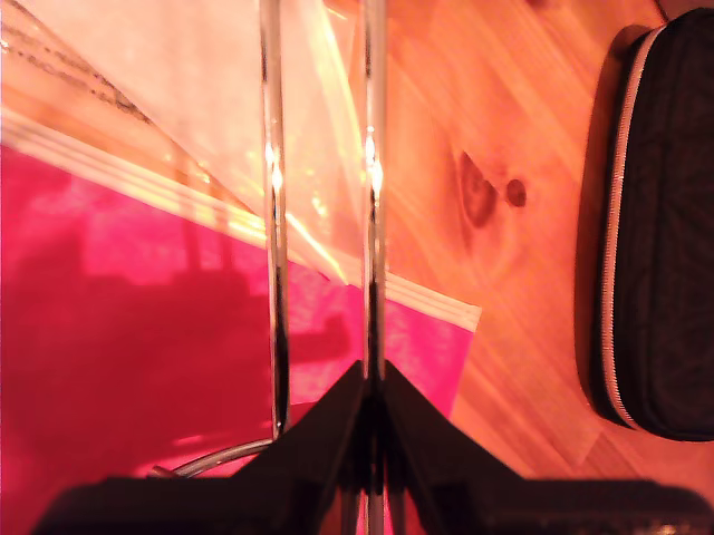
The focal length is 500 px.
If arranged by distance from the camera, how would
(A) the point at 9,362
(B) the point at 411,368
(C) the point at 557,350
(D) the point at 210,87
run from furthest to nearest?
(C) the point at 557,350 > (B) the point at 411,368 > (D) the point at 210,87 > (A) the point at 9,362

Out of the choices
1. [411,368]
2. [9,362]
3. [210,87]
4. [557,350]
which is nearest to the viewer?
[9,362]

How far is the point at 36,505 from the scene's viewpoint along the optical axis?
17.4cm

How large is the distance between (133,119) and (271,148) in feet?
0.18

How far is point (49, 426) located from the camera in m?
0.18

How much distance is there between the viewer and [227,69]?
209 millimetres

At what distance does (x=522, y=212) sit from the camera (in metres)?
0.27

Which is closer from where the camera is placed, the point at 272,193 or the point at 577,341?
the point at 272,193

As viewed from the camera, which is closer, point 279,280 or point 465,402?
point 279,280

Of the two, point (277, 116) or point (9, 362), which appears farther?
point (277, 116)

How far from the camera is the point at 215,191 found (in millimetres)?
205

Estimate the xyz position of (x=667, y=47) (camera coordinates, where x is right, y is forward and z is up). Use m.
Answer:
(0.164, 0.274, 0.121)

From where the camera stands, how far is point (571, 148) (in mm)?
290

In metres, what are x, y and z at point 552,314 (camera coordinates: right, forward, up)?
(0.103, 0.278, -0.024)

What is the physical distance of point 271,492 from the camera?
0.182 ft

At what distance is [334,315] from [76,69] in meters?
0.14

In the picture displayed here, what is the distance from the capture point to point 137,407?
0.622ft

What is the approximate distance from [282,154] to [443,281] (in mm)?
98

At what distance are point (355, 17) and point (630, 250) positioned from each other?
7.06 inches

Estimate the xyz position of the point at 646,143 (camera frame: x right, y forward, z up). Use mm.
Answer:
(149, 268, 67)

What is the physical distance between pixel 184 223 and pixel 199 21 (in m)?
0.08

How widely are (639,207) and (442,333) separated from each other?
0.12 metres

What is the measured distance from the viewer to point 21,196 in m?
0.18
